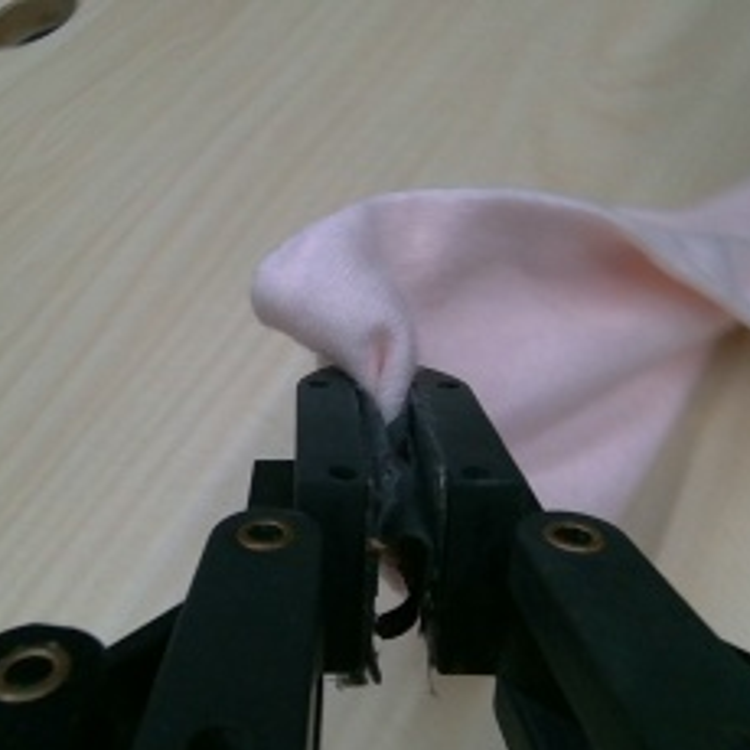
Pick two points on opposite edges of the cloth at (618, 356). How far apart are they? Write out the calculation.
Physical span ≈ 5.7 cm
Endpoints: (602, 207), (632, 486)
Apparent span = √((632 - 602)² + (486 - 207)²) = 281 px
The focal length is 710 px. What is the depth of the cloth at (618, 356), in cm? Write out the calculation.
Distance = focal length × physical span / apparent span = 710 × 5.7 / 281 = 14.4 cm
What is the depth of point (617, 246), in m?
0.14
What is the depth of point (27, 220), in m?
0.25
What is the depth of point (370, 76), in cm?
26.2
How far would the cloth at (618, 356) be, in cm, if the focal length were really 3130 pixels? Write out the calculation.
Distance = focal length × physical span / apparent span = 3130 × 5.7 / 281 = 63.5 cm
